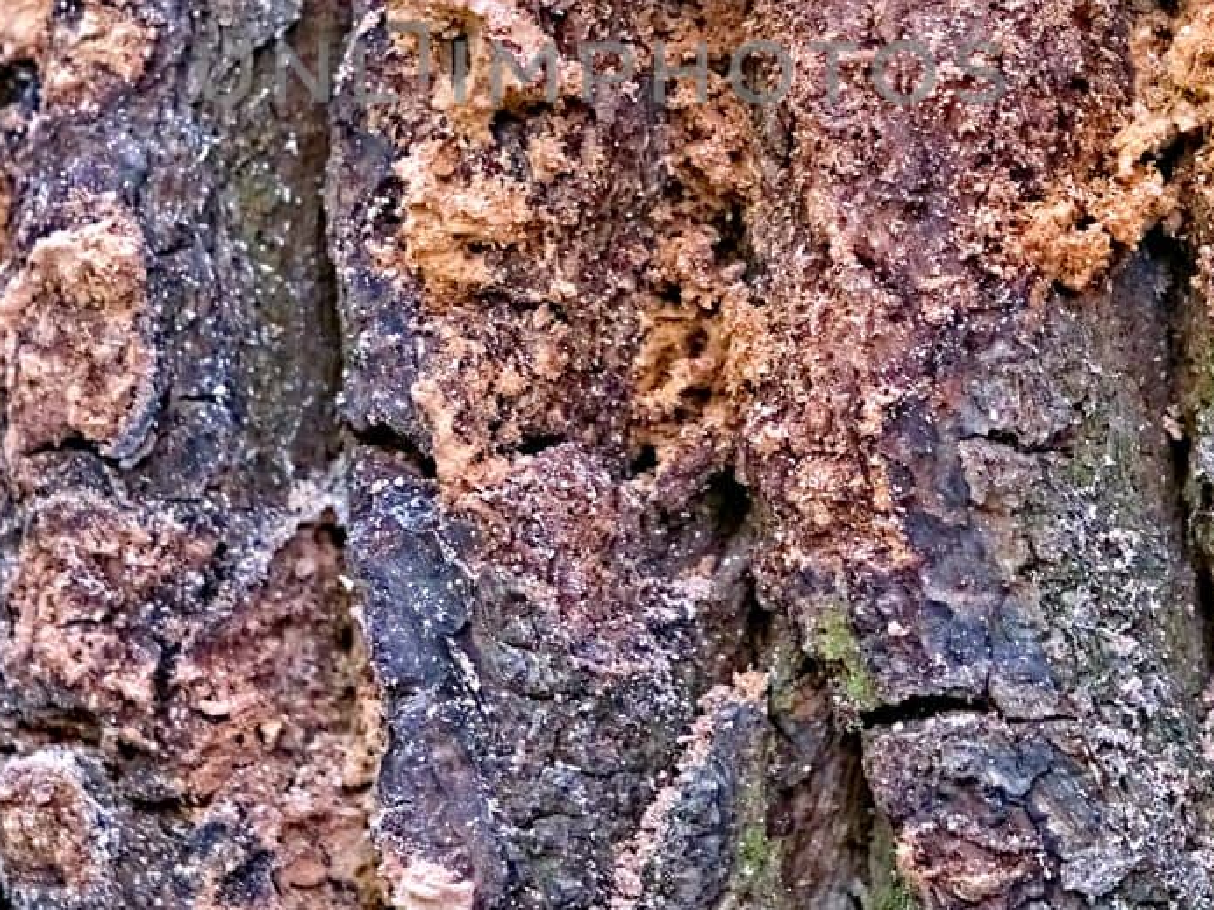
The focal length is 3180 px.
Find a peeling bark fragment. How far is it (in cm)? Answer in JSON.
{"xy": [79, 341], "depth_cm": 48.6}
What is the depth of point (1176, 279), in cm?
46.6
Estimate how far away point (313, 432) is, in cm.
49.0
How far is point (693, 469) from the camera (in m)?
0.48
